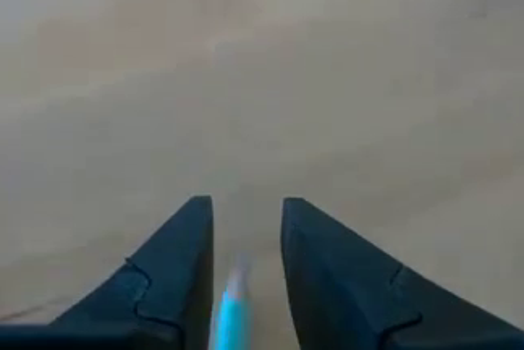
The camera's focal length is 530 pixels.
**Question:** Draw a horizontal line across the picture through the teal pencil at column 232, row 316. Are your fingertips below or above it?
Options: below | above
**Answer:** above

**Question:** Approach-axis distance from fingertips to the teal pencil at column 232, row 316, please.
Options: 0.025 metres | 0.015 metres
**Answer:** 0.025 metres

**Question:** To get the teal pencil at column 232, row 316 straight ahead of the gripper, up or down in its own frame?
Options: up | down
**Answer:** down

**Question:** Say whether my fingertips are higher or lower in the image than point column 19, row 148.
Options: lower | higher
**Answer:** lower

